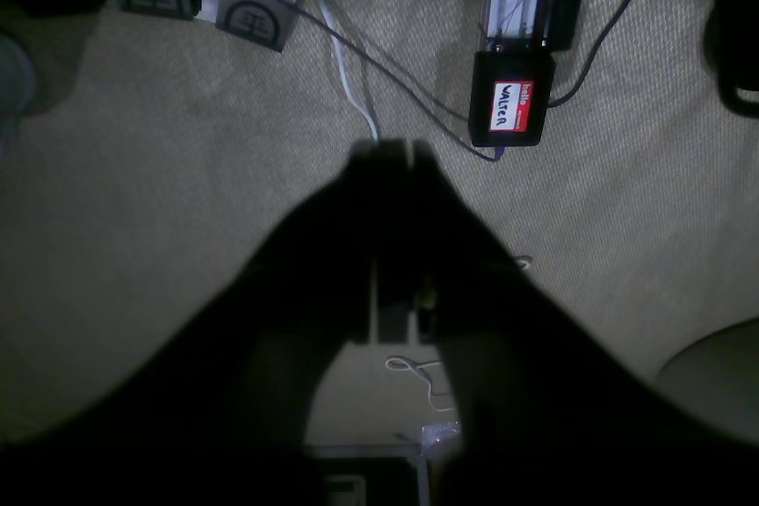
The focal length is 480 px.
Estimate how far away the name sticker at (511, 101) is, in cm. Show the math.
Physical size ~ 6.7 cm
Edge pixels: (508, 132), (514, 80)
Size in the image = sqrt((514 - 508)**2 + (132 - 80)**2) = 52 px
Distance from the camera = focal length * physical size / size in the image = 480 * 6.7 / 52 = 61.8 cm
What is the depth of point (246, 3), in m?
0.580
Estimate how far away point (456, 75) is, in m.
0.667
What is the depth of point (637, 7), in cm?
64.7
